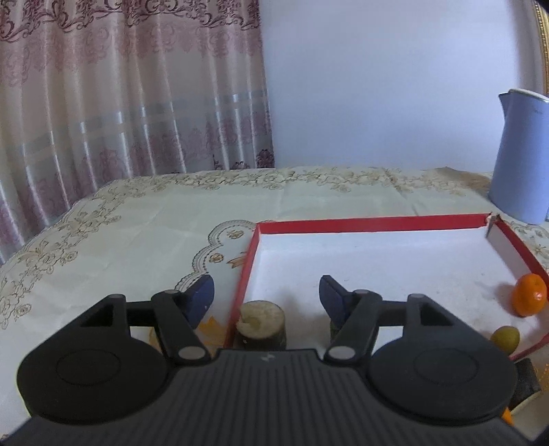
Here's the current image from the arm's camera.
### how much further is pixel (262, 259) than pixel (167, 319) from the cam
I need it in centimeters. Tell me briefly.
It's 19.9 cm deeper.

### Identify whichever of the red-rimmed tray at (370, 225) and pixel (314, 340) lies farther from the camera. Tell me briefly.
The farther one is the red-rimmed tray at (370, 225).

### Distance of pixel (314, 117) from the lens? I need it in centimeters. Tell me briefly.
Around 107.6 cm.

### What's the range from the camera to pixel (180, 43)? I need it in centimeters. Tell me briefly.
About 70.9 cm.

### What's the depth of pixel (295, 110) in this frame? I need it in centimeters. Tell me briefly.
Somewhere near 111.1 cm.

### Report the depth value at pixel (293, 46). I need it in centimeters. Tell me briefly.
Maybe 95.3 cm.

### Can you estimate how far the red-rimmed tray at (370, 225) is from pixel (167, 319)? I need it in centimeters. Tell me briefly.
I'd say 24.6 cm.

